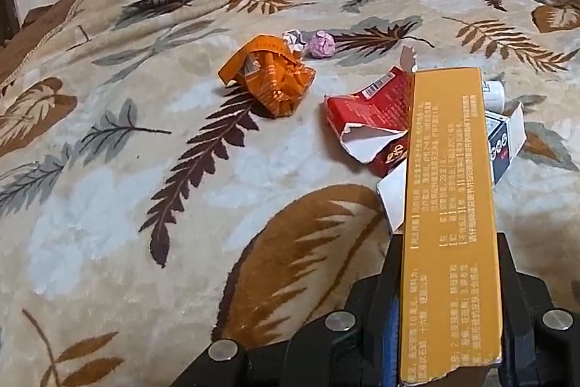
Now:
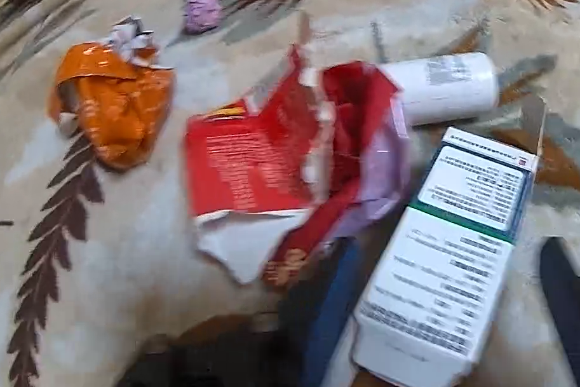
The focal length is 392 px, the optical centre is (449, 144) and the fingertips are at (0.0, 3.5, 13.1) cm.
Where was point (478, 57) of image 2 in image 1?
[497, 83]
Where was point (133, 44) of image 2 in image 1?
[294, 46]
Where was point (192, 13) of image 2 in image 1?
[318, 43]
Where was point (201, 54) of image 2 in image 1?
[324, 69]
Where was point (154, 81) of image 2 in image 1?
[306, 70]
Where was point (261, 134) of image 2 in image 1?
[375, 105]
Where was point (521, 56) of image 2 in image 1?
[522, 93]
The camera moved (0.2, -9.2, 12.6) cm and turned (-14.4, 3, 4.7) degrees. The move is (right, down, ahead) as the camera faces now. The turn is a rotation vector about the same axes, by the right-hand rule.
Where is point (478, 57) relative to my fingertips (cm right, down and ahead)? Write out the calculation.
Match in image 1: (497, 83)
Lens distortion: small
With the camera's turn undone = (497, 83) rotated by (14.4, -3, -4.7) degrees = (469, -27)
Shift in y = -27 - 57 = -84 px
Pixels from centre = -27 - 144 = -171 px
Depth = (focal length * move down - pixels from centre * move ahead) / shift = (392 * (-9.2) - (-171) * 12.6) / (-84) = (-3606.4 - (-2154.6)) / (-84) = -1451.8 / (-84) = 17.3 cm
Right of the camera = (x - centre x) * depth / focal length = (478 - 449) * 17.3 / 392 = 1.3 cm
Down from the camera = (y - centre y) * depth / focal length = (57 - 144) * 17.3 / 392 = -3.8 cm
From the fingertips = (right, down, depth) - fingertips = (1.3, -3.8, 17.3) - (0.0, 3.5, 13.1) = (1.3, -7.3, 4.2) cm
Would the fingertips close on that exact spot? no
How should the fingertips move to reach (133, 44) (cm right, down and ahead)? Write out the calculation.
Match in image 1: (294, 46)
Lens distortion: too large to triangulate
Estimated depth: about 14.0 cm
Right of the camera: about -15.5 cm
Down from the camera: about -4.9 cm
From the fingertips = (right, down, depth) - fingertips = (-15.5, -4.9, 14.0) - (0.0, 3.5, 13.1) = (-15.5, -8.4, 0.9) cm
Would the fingertips close on that exact spot? no
